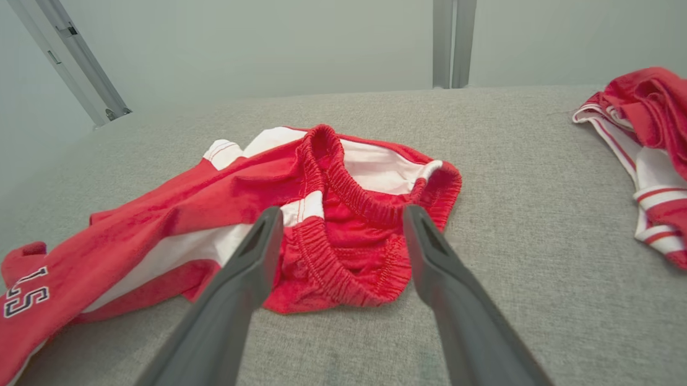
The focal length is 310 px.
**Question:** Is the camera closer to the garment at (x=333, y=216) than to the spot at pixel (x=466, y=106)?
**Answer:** yes

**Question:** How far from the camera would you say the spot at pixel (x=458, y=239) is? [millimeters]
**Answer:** 200 millimeters

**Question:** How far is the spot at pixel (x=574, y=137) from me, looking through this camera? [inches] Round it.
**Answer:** 10 inches

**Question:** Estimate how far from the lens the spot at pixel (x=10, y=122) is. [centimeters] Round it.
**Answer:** 66 centimeters

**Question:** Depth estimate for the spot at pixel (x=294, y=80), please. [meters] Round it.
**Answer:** 0.74 meters

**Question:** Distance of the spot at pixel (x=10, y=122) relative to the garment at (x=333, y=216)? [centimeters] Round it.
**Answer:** 91 centimeters

